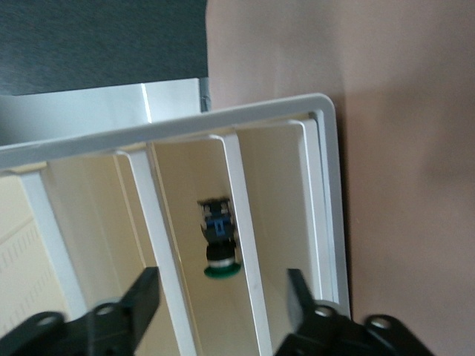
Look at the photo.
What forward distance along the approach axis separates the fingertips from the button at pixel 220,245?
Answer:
110 mm
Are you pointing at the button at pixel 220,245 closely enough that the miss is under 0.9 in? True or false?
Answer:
true
